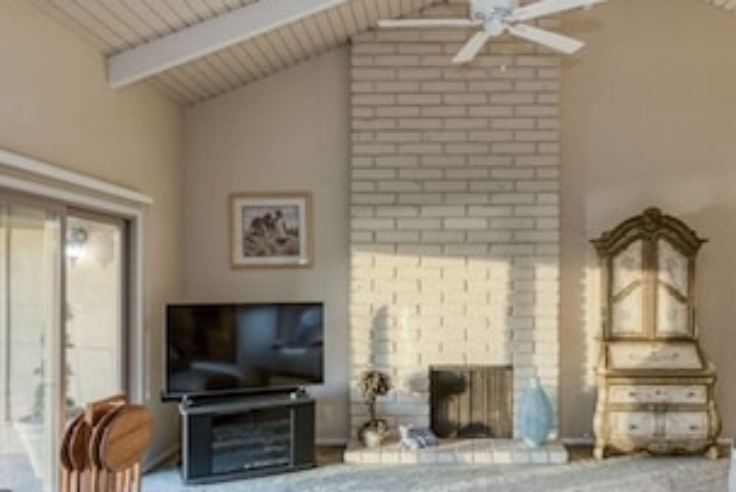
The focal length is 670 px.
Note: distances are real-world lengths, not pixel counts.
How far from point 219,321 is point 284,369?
61 centimetres

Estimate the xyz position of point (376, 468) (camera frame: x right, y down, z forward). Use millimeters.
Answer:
(81, 1692, 4951)

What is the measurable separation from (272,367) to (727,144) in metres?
4.16

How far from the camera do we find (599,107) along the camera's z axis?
5.60m

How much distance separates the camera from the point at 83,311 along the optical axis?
4604 mm

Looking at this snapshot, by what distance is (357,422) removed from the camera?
5.48 meters

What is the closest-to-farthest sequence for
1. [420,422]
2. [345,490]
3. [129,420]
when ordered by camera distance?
[129,420] < [345,490] < [420,422]

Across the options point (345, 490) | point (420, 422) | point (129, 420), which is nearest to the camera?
point (129, 420)

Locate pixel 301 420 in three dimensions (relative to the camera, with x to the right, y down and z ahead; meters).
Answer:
(-0.48, 1.33, 5.06)

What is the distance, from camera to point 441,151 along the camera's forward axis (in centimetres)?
560

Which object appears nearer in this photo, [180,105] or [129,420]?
[129,420]

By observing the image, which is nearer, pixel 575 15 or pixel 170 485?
pixel 170 485

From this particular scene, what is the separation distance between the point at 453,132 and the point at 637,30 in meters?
1.81

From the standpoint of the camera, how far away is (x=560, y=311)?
18.0 feet

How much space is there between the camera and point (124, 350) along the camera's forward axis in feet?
16.4

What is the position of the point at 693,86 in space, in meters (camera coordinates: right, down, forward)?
(2.78, -1.35, 5.50)

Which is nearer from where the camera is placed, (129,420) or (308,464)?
(129,420)

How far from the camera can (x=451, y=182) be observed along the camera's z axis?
18.3 ft

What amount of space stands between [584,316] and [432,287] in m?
1.32

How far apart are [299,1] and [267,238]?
2.02m

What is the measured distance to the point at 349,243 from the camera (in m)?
5.73

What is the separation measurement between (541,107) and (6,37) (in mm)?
3765

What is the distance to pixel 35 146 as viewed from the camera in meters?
3.83
